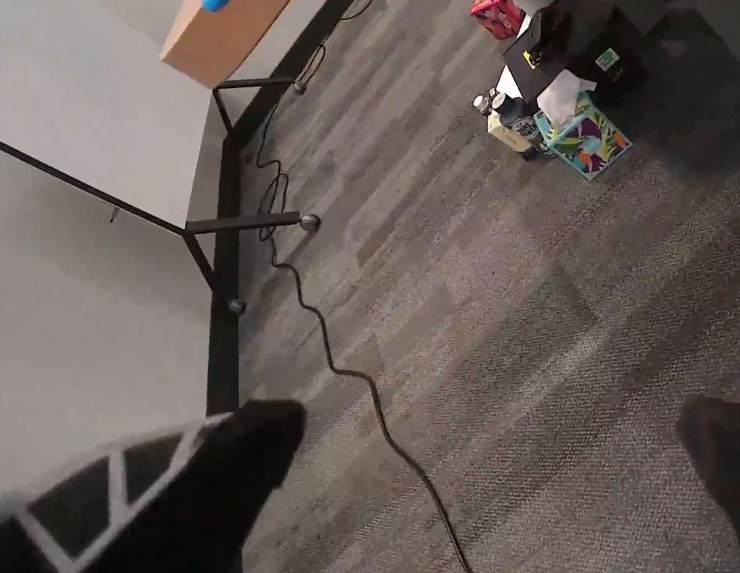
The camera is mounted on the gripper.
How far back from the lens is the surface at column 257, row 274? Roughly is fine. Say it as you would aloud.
Two hundred thirty-three centimetres.
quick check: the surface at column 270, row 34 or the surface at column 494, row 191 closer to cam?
The surface at column 494, row 191.
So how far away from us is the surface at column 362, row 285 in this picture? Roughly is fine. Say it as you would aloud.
One hundred sixty-four centimetres.
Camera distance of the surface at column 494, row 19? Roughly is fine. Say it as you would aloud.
One hundred forty-nine centimetres.
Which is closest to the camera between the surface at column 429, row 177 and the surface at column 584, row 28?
The surface at column 584, row 28.
